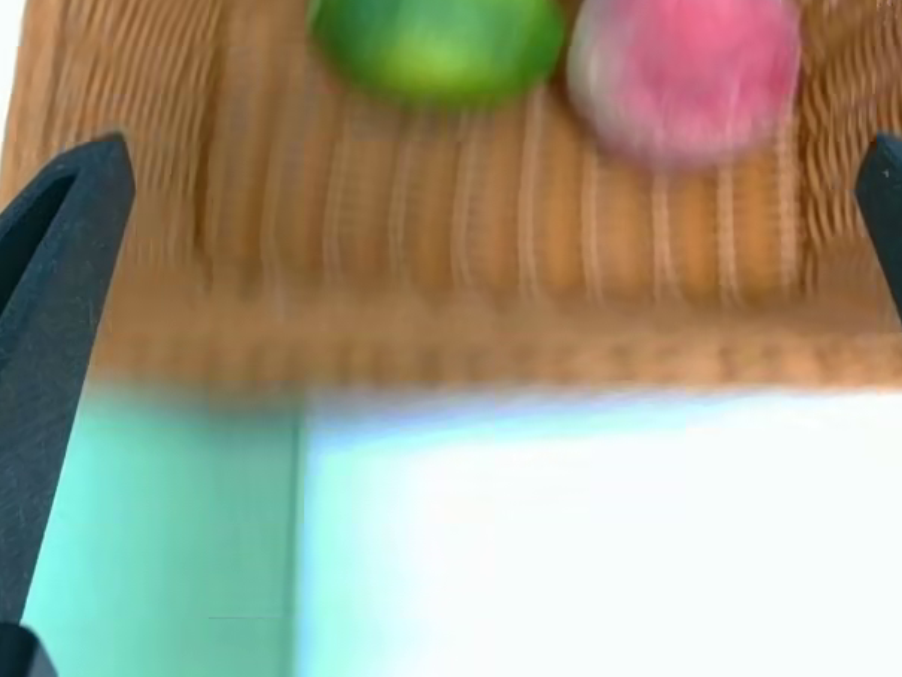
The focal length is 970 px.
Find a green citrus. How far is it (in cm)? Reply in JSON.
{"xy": [434, 11], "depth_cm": 31.1}
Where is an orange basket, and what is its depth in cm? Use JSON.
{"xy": [163, 67], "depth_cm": 35.4}
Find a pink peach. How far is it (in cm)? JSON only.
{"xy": [688, 54], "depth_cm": 29.6}
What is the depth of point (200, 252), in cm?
36.3
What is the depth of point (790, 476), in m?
0.33
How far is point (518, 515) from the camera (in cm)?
33.5
